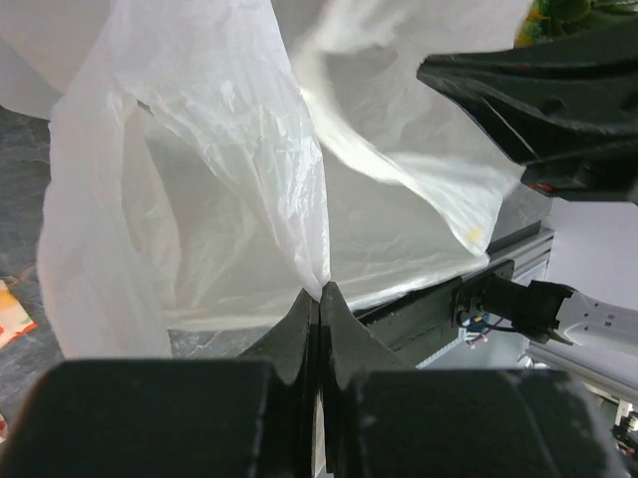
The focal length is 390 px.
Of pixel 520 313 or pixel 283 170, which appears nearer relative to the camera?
pixel 283 170

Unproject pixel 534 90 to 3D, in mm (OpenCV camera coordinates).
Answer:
(92, -66, 169)

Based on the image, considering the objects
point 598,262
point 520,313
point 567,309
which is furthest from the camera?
point 598,262

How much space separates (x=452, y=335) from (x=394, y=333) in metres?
0.169

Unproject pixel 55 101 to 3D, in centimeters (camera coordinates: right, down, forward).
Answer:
(-15.3, -7.9, 22.0)

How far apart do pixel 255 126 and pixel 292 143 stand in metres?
0.015

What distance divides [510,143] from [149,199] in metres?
0.223

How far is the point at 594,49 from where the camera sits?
0.154 metres

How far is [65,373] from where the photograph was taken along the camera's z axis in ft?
0.110

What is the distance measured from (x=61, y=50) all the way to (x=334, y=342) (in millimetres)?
235

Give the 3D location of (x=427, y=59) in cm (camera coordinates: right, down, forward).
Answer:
(5.5, -9.8, 20.9)

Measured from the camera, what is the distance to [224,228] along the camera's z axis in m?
0.289

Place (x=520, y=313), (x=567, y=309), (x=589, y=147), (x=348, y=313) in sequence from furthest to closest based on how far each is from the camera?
(x=520, y=313) > (x=567, y=309) > (x=589, y=147) > (x=348, y=313)

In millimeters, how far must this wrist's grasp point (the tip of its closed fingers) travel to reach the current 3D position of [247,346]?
241

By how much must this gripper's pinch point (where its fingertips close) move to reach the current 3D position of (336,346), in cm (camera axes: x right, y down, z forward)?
(0.4, 0.5, -6.2)

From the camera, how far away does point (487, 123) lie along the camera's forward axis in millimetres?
216

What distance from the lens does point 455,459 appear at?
0.029 m

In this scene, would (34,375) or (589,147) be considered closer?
(589,147)

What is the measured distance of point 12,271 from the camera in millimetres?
228

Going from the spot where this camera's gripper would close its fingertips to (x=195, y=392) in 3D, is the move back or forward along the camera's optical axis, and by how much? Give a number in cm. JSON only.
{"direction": "back", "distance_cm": 11.7}

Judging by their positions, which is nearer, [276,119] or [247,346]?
[276,119]

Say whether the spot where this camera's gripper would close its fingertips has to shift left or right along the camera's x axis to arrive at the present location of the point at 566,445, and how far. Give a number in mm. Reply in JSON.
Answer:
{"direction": "right", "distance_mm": 20}

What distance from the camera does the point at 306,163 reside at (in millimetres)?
143

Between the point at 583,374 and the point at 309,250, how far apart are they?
0.971 metres

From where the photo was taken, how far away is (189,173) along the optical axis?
270mm

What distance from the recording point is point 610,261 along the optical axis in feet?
2.575

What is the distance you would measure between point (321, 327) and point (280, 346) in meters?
0.017
